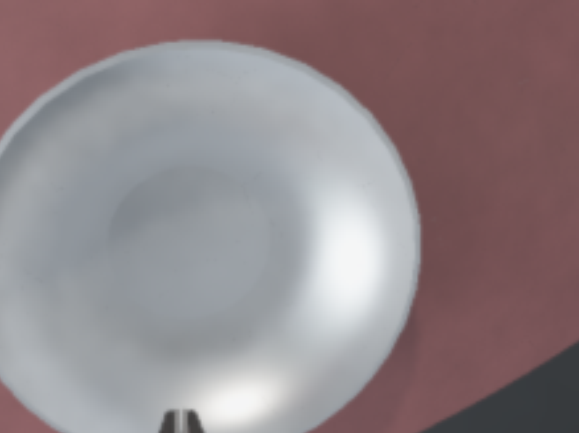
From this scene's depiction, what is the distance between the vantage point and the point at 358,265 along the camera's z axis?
0.27 m

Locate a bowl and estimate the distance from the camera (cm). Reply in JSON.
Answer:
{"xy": [191, 249], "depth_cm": 26.2}

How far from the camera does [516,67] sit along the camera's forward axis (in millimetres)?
282

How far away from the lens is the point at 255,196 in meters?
0.26

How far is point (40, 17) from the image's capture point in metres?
0.21

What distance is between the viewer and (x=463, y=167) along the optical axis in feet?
0.96

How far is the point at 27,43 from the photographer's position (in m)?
0.21

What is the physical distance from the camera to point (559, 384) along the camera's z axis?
177.5cm

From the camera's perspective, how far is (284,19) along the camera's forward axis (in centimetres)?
24.3
